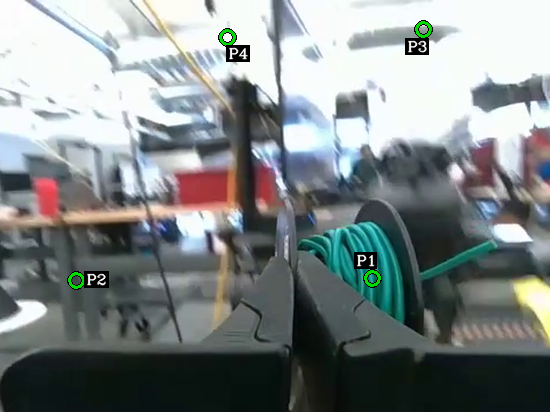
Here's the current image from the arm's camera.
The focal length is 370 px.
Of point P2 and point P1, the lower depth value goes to point P1.
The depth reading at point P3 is 447.1 centimetres.
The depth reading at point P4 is 403.7 centimetres.
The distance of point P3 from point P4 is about 231.8 centimetres.
